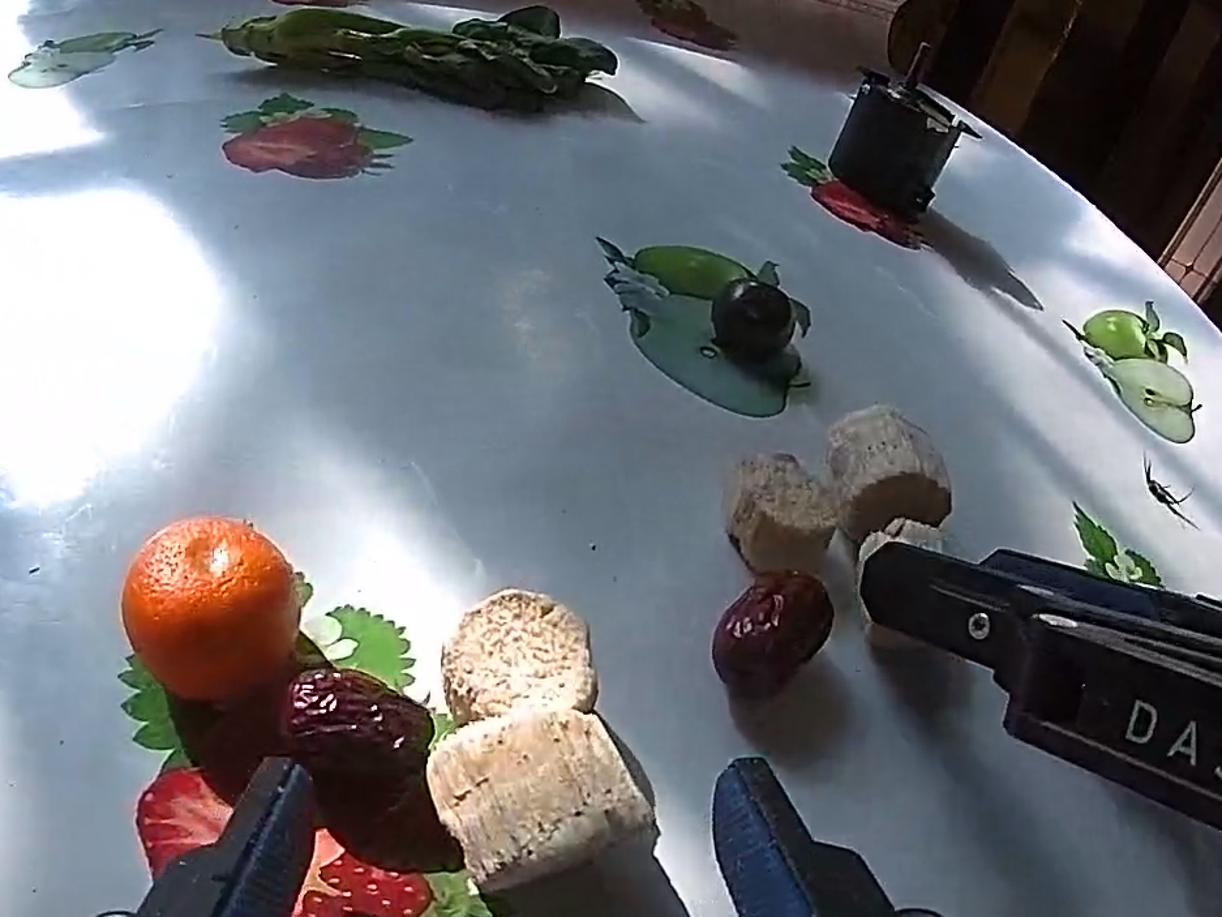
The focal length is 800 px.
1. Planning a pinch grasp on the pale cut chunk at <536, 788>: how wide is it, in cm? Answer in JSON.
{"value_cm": 3.0}
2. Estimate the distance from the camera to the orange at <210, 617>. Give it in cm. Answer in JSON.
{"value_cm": 12.8}
